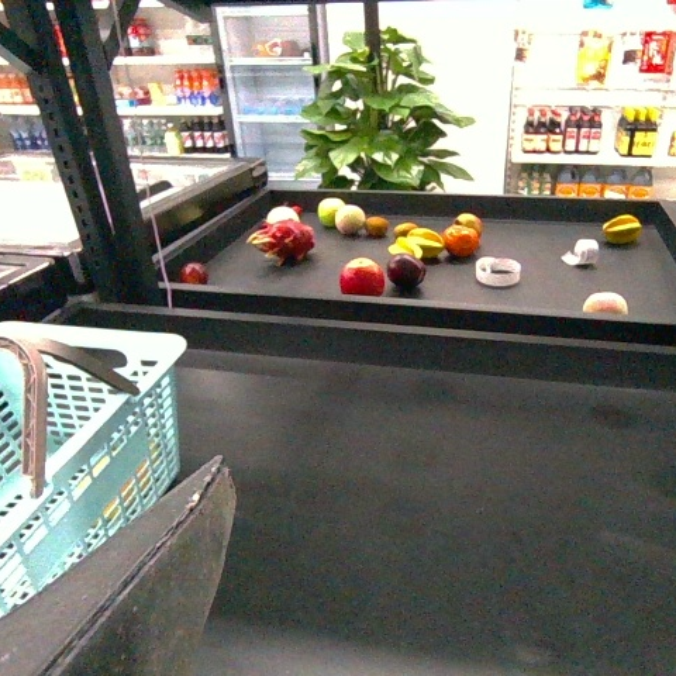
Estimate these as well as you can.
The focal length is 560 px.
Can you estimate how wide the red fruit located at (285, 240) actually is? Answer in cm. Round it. Approximately 11 cm.
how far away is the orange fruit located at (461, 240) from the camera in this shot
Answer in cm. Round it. Approximately 131 cm.
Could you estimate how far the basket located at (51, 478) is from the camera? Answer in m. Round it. Approximately 0.43 m.
